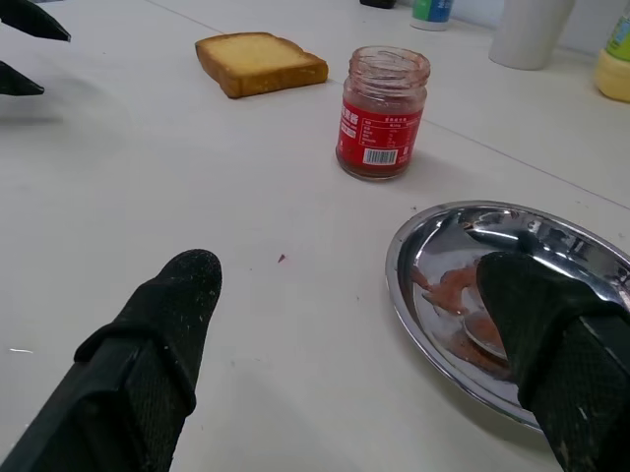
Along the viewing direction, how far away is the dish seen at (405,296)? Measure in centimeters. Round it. About 19 cm from the camera.
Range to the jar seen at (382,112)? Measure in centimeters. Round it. Depth: 26 cm.
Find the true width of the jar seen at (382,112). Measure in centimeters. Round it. Probably around 6 cm.
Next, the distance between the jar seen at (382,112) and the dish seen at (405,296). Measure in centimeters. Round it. I'd say 13 cm.
